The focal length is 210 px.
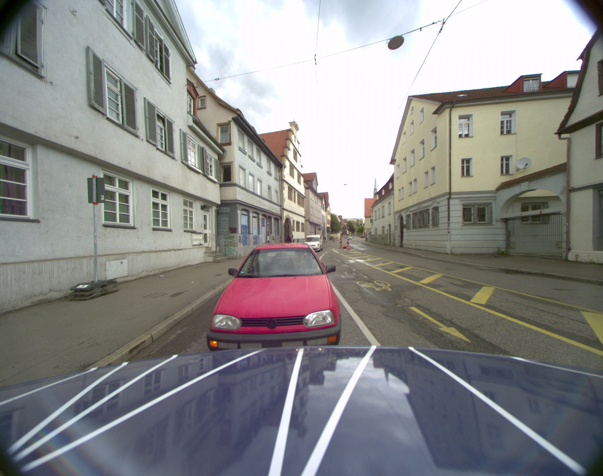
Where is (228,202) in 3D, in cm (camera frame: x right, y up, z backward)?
(-494, 253, -1412)

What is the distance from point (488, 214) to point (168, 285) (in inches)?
795

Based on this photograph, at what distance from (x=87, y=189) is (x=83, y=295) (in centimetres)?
249

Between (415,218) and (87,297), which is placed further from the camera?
(415,218)

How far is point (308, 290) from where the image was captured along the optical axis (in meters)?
3.09

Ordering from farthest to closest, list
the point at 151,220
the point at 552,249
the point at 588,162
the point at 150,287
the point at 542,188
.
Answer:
the point at 552,249 > the point at 542,188 > the point at 588,162 > the point at 151,220 > the point at 150,287

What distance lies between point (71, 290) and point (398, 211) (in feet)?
90.2

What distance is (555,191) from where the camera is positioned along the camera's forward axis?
11272mm

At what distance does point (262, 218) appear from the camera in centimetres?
1909

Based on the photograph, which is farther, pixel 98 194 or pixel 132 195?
pixel 132 195

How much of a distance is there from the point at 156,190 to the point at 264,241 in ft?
38.2

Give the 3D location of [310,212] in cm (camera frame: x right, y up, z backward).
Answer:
(140, 498, -3745)

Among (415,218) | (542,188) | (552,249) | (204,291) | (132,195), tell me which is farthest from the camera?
(415,218)

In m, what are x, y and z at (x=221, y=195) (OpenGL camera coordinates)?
(-5.44, 3.01, -14.25)

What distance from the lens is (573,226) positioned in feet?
34.1

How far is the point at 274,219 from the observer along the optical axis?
22486mm

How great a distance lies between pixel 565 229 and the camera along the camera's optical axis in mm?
10840

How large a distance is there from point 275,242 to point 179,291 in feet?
51.0

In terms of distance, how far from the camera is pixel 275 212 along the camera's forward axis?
71.6 ft

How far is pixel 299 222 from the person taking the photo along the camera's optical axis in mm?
31082

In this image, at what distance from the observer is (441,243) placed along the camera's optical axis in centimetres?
1648

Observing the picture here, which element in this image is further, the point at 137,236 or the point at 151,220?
the point at 151,220

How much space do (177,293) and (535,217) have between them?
19.2 metres
